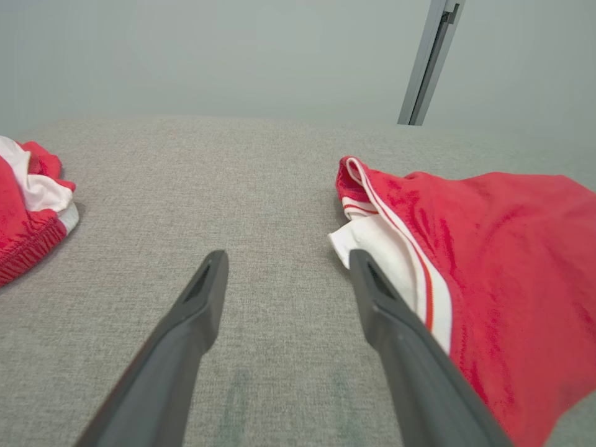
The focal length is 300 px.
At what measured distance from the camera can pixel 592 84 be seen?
0.685 metres

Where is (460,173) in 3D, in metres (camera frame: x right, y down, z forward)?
(0.161, -0.049, 0.302)

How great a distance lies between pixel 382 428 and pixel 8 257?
0.218 meters

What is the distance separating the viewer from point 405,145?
0.353 meters

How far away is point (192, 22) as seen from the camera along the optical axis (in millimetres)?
575

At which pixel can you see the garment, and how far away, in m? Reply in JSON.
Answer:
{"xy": [507, 260], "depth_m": 0.177}

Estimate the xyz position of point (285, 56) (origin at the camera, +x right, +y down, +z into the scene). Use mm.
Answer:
(-24, -337, 623)

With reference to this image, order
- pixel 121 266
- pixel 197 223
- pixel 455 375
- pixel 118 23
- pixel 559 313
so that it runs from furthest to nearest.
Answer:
pixel 118 23 → pixel 197 223 → pixel 121 266 → pixel 559 313 → pixel 455 375

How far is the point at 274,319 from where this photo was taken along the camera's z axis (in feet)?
0.543

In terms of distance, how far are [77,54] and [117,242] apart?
2.007 feet

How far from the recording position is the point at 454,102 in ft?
2.333

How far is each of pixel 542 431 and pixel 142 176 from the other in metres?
0.313

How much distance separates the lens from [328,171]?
0.940 feet

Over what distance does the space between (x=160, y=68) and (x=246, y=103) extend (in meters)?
0.183

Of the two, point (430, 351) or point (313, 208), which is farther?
point (313, 208)

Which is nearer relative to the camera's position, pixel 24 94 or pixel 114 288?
pixel 114 288

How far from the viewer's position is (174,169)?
0.907 ft

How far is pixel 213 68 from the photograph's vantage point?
2.055 feet
